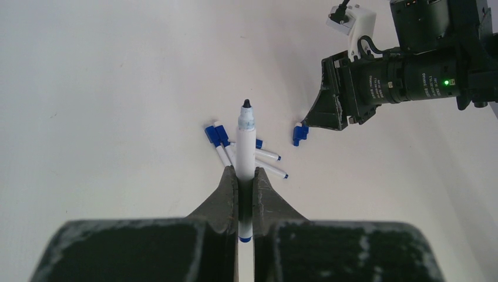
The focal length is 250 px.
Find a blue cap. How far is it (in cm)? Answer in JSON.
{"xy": [209, 130], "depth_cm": 37.6}
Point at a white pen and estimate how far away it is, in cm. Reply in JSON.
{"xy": [246, 128], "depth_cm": 10.9}
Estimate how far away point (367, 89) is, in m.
0.312
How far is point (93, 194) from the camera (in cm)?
30.9
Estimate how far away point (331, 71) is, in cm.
32.7
